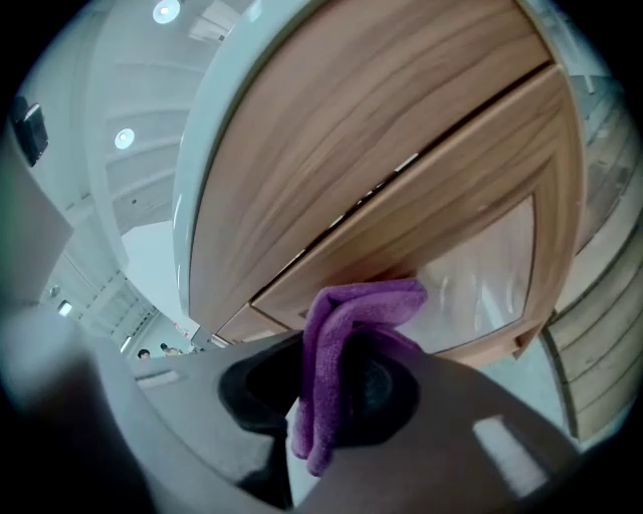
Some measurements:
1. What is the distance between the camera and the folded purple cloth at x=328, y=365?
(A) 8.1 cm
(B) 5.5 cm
(A)
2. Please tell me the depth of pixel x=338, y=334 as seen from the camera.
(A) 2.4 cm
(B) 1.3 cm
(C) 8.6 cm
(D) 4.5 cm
(C)
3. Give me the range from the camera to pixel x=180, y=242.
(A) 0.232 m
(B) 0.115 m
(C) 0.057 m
(B)
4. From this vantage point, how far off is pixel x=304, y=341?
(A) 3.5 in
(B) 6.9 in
(A)
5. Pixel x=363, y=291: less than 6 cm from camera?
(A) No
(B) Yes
(A)
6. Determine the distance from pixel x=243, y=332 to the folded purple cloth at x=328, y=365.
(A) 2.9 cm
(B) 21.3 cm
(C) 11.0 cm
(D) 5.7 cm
(B)
